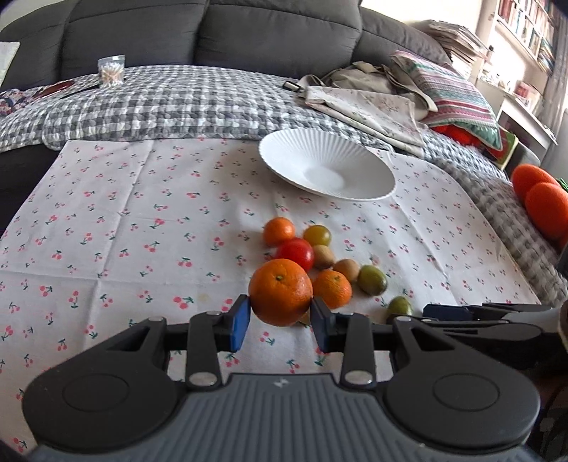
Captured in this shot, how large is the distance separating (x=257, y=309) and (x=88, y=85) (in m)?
0.860

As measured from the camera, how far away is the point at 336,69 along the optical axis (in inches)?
31.74

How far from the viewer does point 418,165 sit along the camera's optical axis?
51.0 cm

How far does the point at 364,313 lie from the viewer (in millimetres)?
244

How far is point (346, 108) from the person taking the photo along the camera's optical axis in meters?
0.516

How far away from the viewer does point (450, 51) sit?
0.862m

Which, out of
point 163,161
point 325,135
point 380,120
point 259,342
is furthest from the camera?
point 380,120

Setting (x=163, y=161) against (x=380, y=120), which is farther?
(x=380, y=120)

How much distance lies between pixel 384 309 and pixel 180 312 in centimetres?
19.9

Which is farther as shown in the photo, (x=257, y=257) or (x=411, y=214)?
(x=411, y=214)

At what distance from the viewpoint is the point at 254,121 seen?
0.456m

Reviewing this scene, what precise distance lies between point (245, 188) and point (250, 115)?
0.195 m

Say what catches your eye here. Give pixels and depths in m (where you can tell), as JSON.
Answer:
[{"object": "small clear jar", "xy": [110, 70]}, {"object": "grey checked blanket", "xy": [159, 103], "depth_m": 0.412}, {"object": "striped pillow", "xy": [458, 100], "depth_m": 0.598}]

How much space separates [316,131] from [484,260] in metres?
0.378

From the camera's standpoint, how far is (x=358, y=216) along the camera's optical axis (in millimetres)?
360

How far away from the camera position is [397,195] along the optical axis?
42.9 centimetres

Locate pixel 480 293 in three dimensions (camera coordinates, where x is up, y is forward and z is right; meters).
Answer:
(-0.076, 0.287, 0.281)

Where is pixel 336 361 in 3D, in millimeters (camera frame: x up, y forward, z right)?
(-104, 203, 48)
